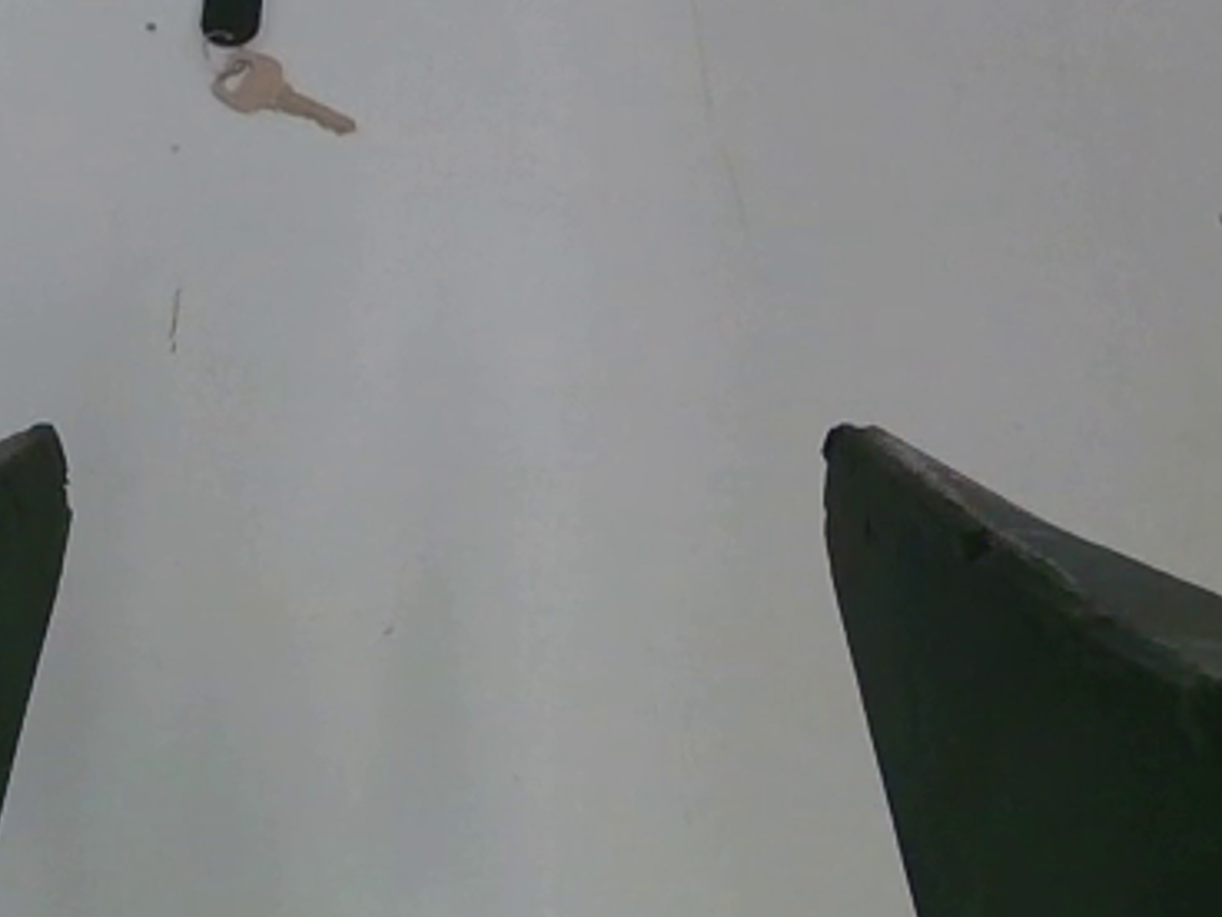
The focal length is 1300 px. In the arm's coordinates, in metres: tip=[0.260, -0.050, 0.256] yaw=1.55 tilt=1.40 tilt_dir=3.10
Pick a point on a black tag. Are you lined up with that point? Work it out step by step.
Black tag: pixel (230, 21)
Spot straight below the gripper: (347, 812)
Offset right in the image ~ -0.054 m
Offset up in the image ~ 0.276 m
Image right, in the arm's axes = (cos(yaw), sin(yaw)) = (cos(1.55), sin(1.55)) = (0.021, 1.000)
Image up, in the arm's axes = (-sin(yaw), cos(yaw)) = (-1.000, 0.021)
Move = offset right * image right + offset up * image up = -0.054 * (0.021, 1.000) + 0.276 * (-1.000, 0.021) = (-0.277, -0.048) m
Target = tip + move = (0.260, -0.050) + (-0.277, -0.048) = (-0.017, -0.098) m
Length of the move = sqrt((-0.277)**2 + (-0.048)**2) = 0.281 m
Lined up (within 0.02 m)? 0.281 >= 0.02, so no
